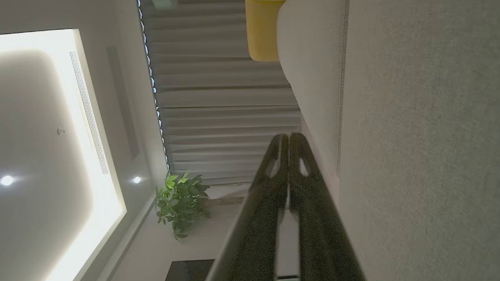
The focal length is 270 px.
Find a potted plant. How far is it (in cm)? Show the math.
Pixel: (180, 201)
Edge pixels: (180, 178), (184, 237)
Apparent size = √((184 − 180)² + (237 − 178)²) = 59 px
True size ≈ 72.1 cm
Depth = focal length × true size / apparent size = 270 × 72.1 / 59 = 329.9 cm
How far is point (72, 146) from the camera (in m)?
2.317
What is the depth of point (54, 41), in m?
2.141
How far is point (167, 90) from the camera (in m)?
3.817
